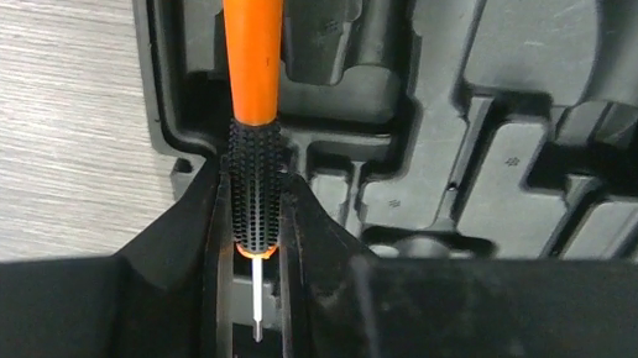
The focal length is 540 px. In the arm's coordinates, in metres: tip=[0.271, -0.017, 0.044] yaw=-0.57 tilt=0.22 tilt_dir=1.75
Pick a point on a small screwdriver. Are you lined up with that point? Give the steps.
Small screwdriver: at (254, 49)
Going straight down, the gripper lands at: (276, 101)
Error right in the image: about 0.003 m
Error up in the image: about 0.054 m
Image right, in the arm's axes = (cos(yaw), sin(yaw)) = (cos(-0.57), sin(-0.57)) = (0.842, -0.540)
Image up, in the arm's axes = (-sin(yaw), cos(yaw)) = (0.540, 0.842)
Move = error right * image right + error up * image up = 0.003 * (0.842, -0.540) + 0.054 * (0.540, 0.842) = (0.032, 0.044) m
Target = tip + move = (0.271, -0.017) + (0.032, 0.044) = (0.303, 0.027) m
Distance to move = sqrt(0.032^2 + 0.044^2) = 0.054 m
Lined up (within 0.02 m)? 0.054 >= 0.02, so no
